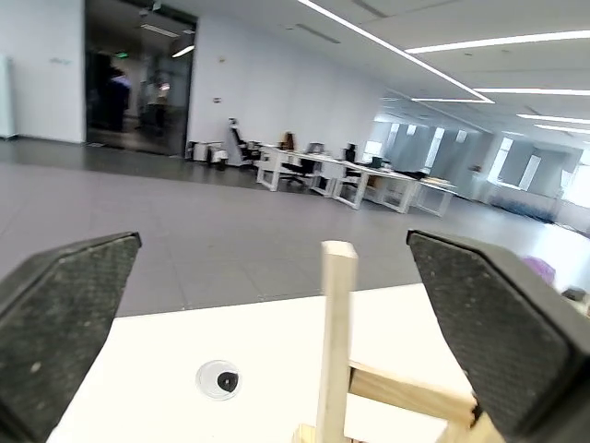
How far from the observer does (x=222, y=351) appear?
0.401 metres

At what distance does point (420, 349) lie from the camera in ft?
1.704

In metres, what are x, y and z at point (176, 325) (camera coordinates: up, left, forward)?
(-0.143, 0.176, 0.428)

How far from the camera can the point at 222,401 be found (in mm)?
330

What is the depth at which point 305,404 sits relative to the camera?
35.3cm

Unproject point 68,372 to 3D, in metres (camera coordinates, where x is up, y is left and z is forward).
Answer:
(-0.031, 0.049, 0.061)

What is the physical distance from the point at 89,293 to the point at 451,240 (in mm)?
94

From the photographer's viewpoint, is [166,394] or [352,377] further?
[166,394]

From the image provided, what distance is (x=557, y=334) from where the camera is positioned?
0.045 meters

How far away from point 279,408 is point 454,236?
1.124 feet

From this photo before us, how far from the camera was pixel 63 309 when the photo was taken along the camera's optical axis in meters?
0.060

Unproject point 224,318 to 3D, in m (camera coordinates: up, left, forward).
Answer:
(-0.145, 0.113, 0.468)

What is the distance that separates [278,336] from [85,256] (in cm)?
42.4

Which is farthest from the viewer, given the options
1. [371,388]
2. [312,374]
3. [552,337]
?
[312,374]

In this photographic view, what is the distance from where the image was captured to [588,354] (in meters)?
0.041

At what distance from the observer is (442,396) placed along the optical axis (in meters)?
0.179

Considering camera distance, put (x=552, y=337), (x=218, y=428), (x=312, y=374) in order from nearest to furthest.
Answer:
1. (x=552, y=337)
2. (x=218, y=428)
3. (x=312, y=374)

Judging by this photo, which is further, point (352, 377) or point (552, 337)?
point (352, 377)

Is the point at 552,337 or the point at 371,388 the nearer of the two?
the point at 552,337

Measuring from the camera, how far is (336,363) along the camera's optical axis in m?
0.133

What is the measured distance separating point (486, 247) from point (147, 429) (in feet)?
1.140

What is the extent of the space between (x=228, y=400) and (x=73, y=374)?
31.9 centimetres

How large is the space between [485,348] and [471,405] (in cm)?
15.9
